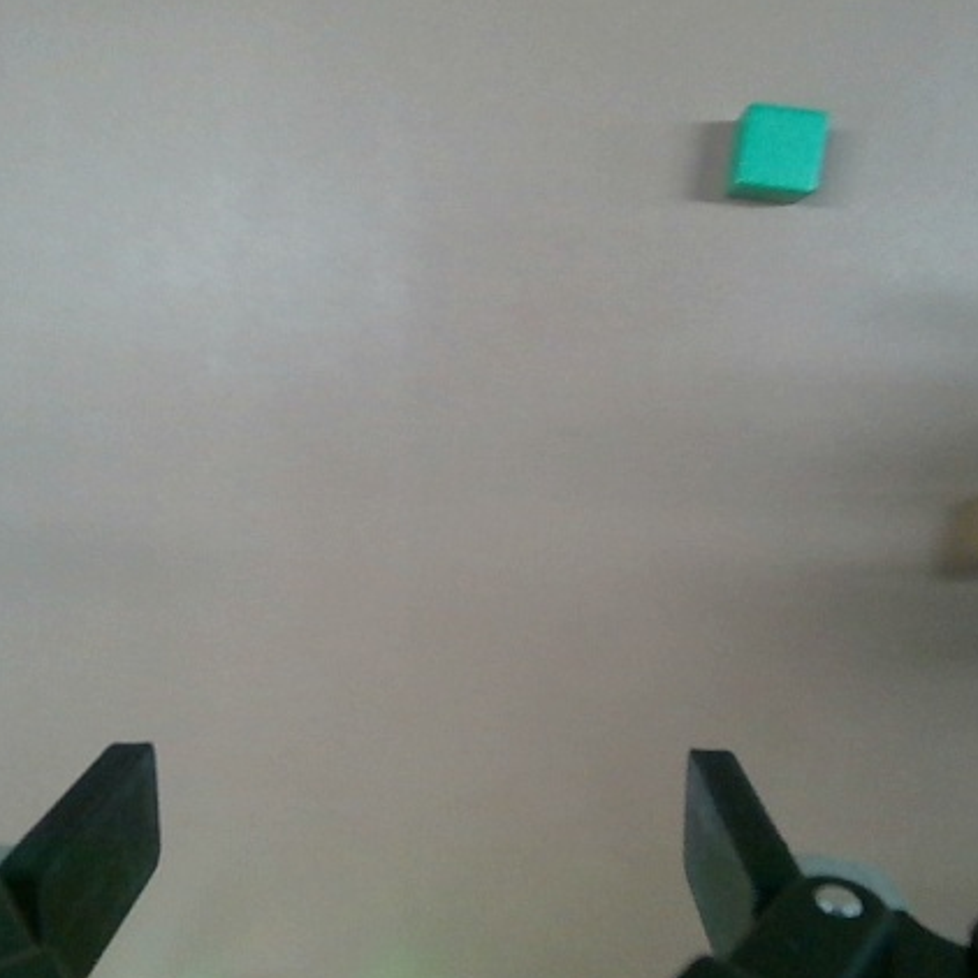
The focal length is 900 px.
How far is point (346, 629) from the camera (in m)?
0.675
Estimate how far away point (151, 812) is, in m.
0.155
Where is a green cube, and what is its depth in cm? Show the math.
Pixel: (779, 151)
Opposite edges: (732, 149), (824, 159)
Span in the image = √((824 − 732)² + (159 − 149)²) = 93 px
True span ≈ 5.6 cm
Depth = focal length × true span / span in the image = 900 × 5.6 / 93 = 54.2 cm
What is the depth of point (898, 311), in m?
0.604
